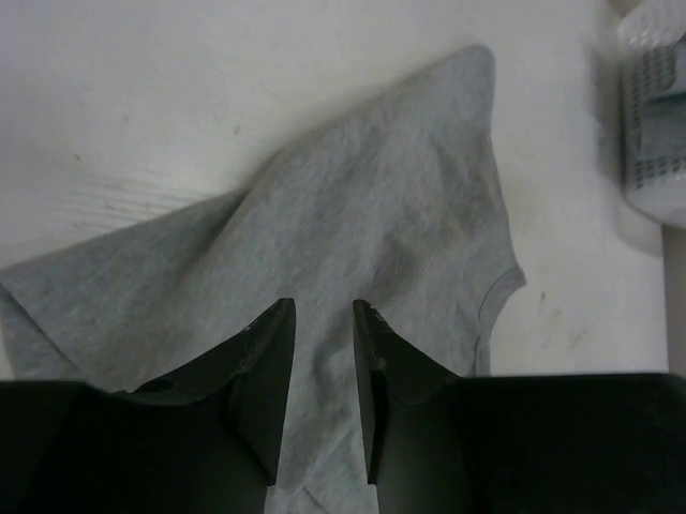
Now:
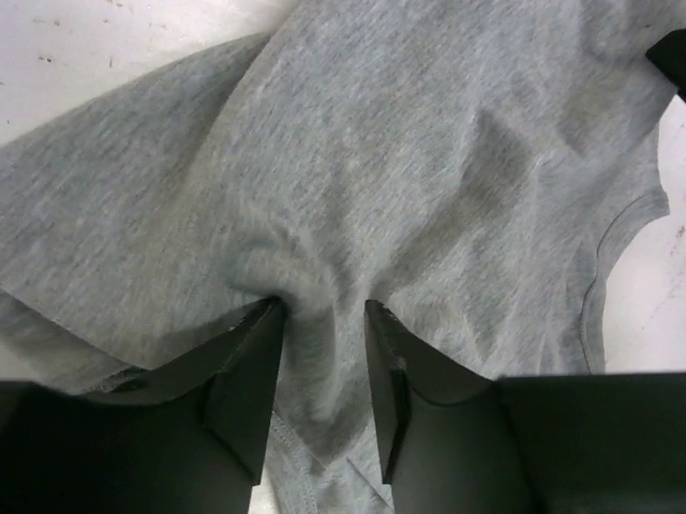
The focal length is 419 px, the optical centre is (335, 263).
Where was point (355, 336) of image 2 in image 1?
[307, 383]
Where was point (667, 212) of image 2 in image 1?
[525, 283]
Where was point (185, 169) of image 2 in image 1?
[192, 271]
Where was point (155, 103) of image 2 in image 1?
[175, 231]
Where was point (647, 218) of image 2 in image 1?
[512, 289]
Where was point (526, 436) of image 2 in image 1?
on the gripper
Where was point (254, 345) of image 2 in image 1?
on the gripper
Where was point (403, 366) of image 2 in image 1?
on the gripper
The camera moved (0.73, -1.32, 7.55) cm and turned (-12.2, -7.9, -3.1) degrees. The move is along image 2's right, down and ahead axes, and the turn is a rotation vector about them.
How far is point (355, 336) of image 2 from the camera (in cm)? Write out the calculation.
In image 1: (307, 383)
Lens distortion: small
With the camera's turn undone = (307, 383) rotated by (12.2, 7.9, 3.1) degrees = (361, 290)
Parallax in y = 290 - 336 = -46 px
Pixels from centre = 290 - 263 = 27 px
Depth = (focal length * move down - pixels from centre * move ahead) / parallax = (419 * (-1.32) - 27 * 7.55) / (-46) = (-553.08 - 203.85) / (-46) = -756.93 / (-46) = 16.5 cm
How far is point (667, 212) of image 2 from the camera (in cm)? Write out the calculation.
In image 1: (525, 283)
Lens distortion: small
With the camera's turn undone = (525, 283) rotated by (12.2, 7.9, 3.1) degrees = (603, 204)
Parallax in x = 603 - 667 = -64 px
Pixels from centre = 603 - 335 = 268 px
Depth = (focal length * move right - pixels from centre * move ahead) / parallax = (419 * 0.73 - 268 * 7.55) / (-64) = (305.87 - 2023.4) / (-64) = -1717.53 / (-64) = 26.8 cm
